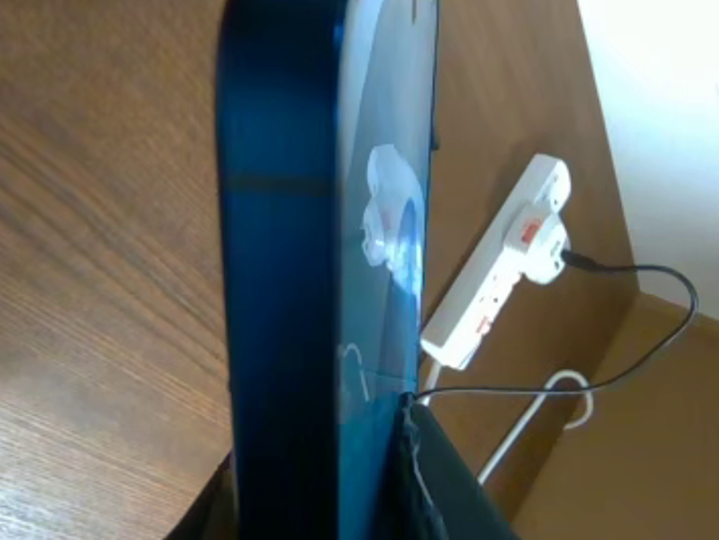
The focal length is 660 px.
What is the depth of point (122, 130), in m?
0.303
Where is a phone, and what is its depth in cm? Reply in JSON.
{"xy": [330, 33], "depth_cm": 4.8}
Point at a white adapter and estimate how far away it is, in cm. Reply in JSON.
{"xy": [523, 242], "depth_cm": 54.4}
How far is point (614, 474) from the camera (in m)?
0.855
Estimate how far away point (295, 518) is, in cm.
6.2
